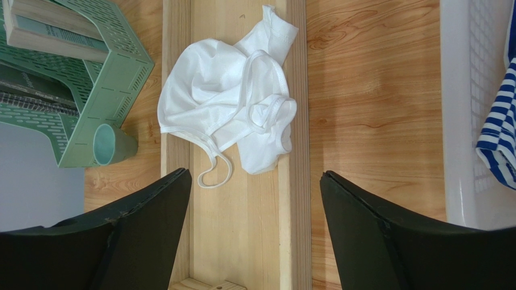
### How far left or right should I steer the arm to line up with the white basket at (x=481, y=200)? Tell me briefly.
144 millimetres right.

### right shift needed to reach the cup? Return a boolean.
False

### In this picture, the blue-and-white striped garment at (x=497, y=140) is left of the gripper or right? Tell me briefly.
Pretty sure it's right.

### Which way should the end effector shift to line up with the wooden tray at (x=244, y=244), left or right? Tell me briefly.
I'd say left.

### How much more must the gripper move forward for its fingers to be level with the blue-and-white striped garment? Tell me briefly.
Roughly 21 millimetres ahead of the tips.

### The cup: still ahead of the fingertips after they advance 410 millimetres in the direction they face? Return a boolean.
False

